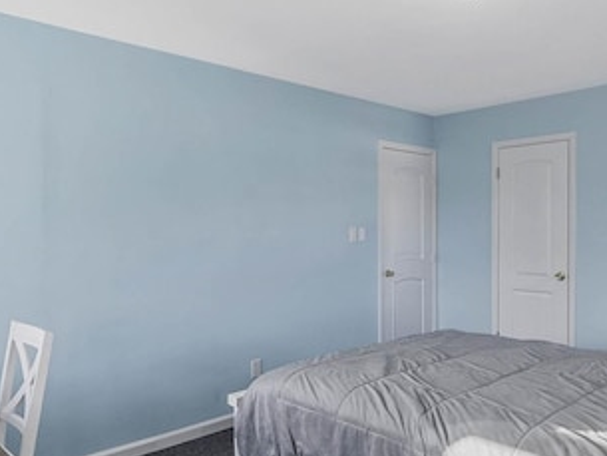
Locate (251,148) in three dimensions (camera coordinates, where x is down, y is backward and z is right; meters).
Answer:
(-0.54, -3.60, -0.35)

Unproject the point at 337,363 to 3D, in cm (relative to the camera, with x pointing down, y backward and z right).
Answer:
(59, -230, 15)

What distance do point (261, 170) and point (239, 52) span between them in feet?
2.66

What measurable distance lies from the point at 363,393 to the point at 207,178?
6.23ft

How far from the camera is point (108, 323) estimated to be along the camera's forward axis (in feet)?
9.64

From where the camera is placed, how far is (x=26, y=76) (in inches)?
105

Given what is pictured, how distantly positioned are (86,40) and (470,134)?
3.24 meters

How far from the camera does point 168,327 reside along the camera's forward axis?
318 cm

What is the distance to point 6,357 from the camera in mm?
2310

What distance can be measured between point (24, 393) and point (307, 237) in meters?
2.24

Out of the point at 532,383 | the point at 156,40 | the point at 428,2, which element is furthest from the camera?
the point at 156,40

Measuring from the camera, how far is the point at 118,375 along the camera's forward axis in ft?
9.76

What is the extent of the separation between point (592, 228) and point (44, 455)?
390cm

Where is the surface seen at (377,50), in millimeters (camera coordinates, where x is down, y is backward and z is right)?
(-1071, -3179, 444)

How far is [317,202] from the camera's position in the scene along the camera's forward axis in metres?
3.99

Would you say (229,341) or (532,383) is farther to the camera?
(229,341)

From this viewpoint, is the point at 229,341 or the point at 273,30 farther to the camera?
the point at 229,341

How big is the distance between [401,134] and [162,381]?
2.85 meters

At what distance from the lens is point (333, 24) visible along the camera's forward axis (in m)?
2.76

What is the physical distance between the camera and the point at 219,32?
9.38ft

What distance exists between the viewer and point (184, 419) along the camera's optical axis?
325 centimetres

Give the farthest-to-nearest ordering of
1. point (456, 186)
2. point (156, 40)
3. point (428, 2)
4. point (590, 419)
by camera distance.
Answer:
1. point (456, 186)
2. point (156, 40)
3. point (428, 2)
4. point (590, 419)
